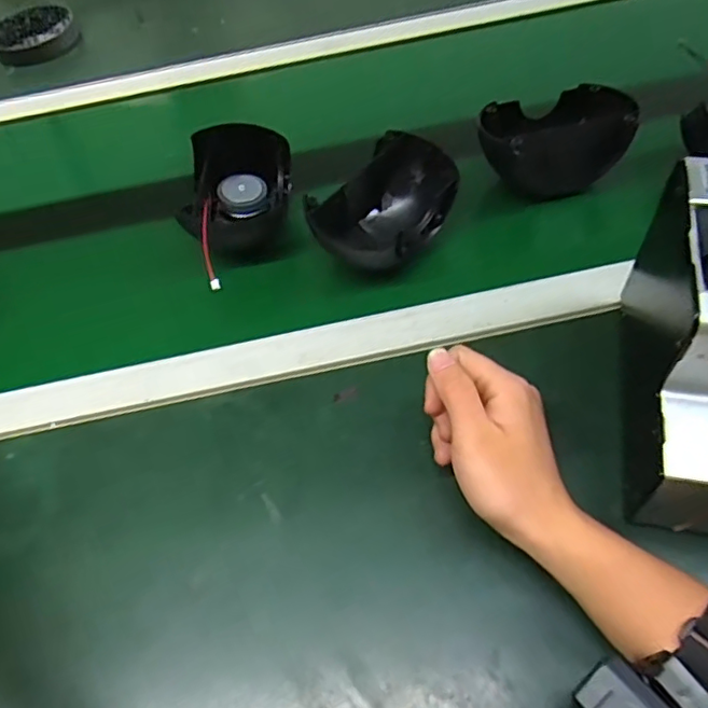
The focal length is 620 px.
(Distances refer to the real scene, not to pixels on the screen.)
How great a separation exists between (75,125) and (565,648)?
42.34 inches

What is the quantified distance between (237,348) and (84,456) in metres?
0.140

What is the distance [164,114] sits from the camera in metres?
1.081

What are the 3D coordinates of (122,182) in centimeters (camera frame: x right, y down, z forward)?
(-41.4, -30.6, 111.1)

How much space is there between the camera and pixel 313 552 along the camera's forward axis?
0.409 meters

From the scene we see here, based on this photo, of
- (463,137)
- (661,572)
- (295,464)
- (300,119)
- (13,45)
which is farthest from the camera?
(300,119)

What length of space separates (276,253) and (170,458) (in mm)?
221

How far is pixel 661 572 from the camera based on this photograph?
0.337 m

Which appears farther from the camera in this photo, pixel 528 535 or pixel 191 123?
pixel 191 123

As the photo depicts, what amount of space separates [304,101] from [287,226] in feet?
1.951

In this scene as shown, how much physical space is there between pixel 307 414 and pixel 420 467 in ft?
0.313

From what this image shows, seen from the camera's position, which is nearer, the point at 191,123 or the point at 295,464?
the point at 295,464

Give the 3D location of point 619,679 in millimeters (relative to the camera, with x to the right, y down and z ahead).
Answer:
(128, 158, 298)

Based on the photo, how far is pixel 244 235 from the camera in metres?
0.571

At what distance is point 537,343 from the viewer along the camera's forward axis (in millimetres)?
475

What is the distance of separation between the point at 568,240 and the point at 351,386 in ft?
0.942

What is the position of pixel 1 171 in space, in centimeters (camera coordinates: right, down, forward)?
(-59.8, -30.9, 105.6)

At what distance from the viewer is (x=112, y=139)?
1.079 meters

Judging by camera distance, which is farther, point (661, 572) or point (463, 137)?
point (463, 137)

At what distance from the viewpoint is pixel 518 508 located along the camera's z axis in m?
0.350

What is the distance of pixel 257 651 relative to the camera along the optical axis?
380 mm

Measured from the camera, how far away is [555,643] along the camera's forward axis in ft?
1.189

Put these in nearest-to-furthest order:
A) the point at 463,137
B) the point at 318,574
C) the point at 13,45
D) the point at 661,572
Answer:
the point at 661,572, the point at 318,574, the point at 463,137, the point at 13,45
